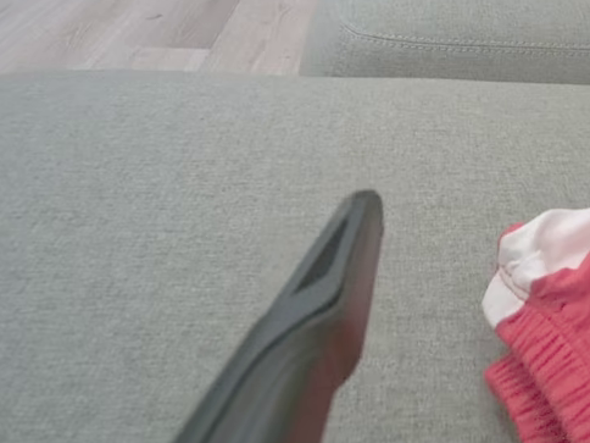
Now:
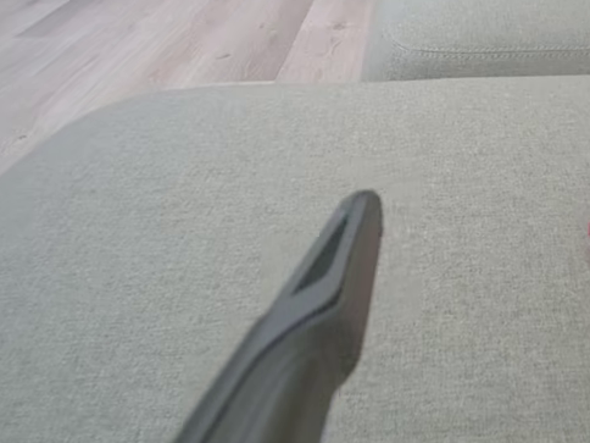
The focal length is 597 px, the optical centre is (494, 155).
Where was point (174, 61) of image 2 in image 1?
[97, 19]
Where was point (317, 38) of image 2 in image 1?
[264, 3]
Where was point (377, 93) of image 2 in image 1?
[307, 98]
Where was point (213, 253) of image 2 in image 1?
[13, 369]
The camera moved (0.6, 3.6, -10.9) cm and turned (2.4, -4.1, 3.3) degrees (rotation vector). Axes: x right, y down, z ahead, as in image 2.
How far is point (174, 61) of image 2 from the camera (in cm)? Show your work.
In image 1: (97, 19)
Lens distortion: too large to triangulate
Depth by eye: about 139.9 cm
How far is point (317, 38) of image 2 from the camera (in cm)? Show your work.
In image 1: (264, 3)
Lens distortion: small
Without the rotation = (264, 3) rotated by (-2.4, 4.1, -3.3) degrees = (306, 45)
Shift in x = 306 - 317 = -11 px
Pixels from centre = 306 - 494 = -188 px
Depth = (focal length * move right - pixels from centre * move ahead) / shift = (597 * 0.6 - (-188) * (-10.9)) / (-11) = (358.2 - 2049.2) / (-11) = -1691 / (-11) = 153.7 cm
